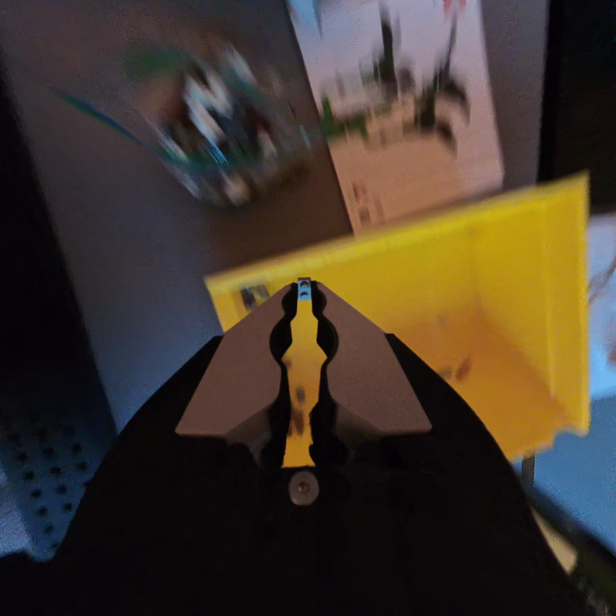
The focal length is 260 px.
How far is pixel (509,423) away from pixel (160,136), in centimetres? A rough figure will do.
Approximately 39 cm.
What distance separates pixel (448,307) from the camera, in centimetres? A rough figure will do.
Approximately 30 cm.
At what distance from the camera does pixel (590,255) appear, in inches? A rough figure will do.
Approximately 12 in.
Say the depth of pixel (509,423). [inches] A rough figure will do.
Approximately 10 in.
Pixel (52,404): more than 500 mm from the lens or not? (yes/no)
No.
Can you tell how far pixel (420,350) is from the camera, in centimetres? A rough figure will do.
Approximately 31 cm.
